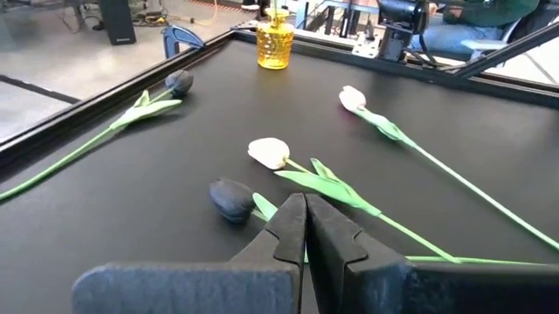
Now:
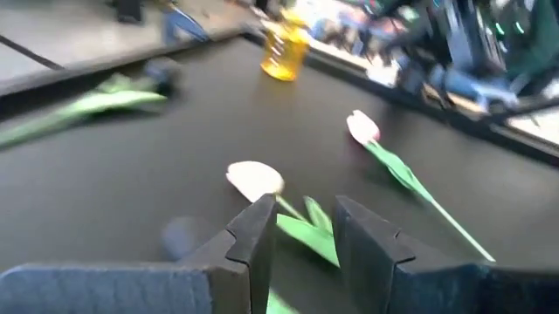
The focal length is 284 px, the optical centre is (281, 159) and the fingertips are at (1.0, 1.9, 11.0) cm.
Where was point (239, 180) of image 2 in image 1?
[257, 153]
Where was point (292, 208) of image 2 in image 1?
[299, 166]
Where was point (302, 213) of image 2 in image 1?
[309, 169]
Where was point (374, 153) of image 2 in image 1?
[363, 117]
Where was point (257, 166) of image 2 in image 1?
[270, 141]
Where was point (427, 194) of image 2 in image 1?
[411, 142]
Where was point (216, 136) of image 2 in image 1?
[230, 124]
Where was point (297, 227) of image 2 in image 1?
[304, 178]
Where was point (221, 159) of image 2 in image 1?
[239, 141]
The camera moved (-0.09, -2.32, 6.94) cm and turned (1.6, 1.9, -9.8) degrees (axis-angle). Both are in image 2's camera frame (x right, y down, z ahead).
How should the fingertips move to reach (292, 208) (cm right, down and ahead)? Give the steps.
Match in image 1: (299, 166)
Lens distortion: small
With the camera's turn undone = (299, 166) rotated by (-1.6, -1.9, 9.8) degrees = (287, 176)
Shift in y = 176 - 208 = -32 px
Pixels from centre = 176 - 159 = 17 px
Depth = (focal length * move down - pixels from centre * move ahead) / shift = (284 * (-2.32) - 17 * 6.94) / (-32) = (-658.88 - 117.98) / (-32) = -776.86 / (-32) = 24.3 cm
Right of the camera = (x - centre x) * depth / focal length = (292 - 281) * 24.3 / 284 = 0.9 cm
Down from the camera = (y - centre y) * depth / focal length = (208 - 159) * 24.3 / 284 = 4.2 cm
From the fingertips = (right, down, depth) - fingertips = (0.9, 4.2, 24.3) - (1.0, 1.9, 11.0) = (-0.1, 2.3, 13.3) cm
Is that point where the fingertips would close? no
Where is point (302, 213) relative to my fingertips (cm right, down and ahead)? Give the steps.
Match in image 1: (309, 169)
Lens distortion: small
With the camera's turn undone = (309, 169) rotated by (-1.6, -1.9, 9.8) degrees = (297, 181)
Shift in y = 181 - 213 = -32 px
Pixels from centre = 181 - 159 = 22 px
Depth = (focal length * move down - pixels from centre * move ahead) / shift = (284 * (-2.32) - 22 * 6.94) / (-32) = (-658.88 - 152.68) / (-32) = -811.56 / (-32) = 25.4 cm
Right of the camera = (x - centre x) * depth / focal length = (302 - 281) * 25.4 / 284 = 1.9 cm
Down from the camera = (y - centre y) * depth / focal length = (213 - 159) * 25.4 / 284 = 4.8 cm
From the fingertips = (right, down, depth) - fingertips = (1.9, 4.8, 25.4) - (1.0, 1.9, 11.0) = (0.9, 2.9, 14.4) cm
Is that point where the fingertips would close? no
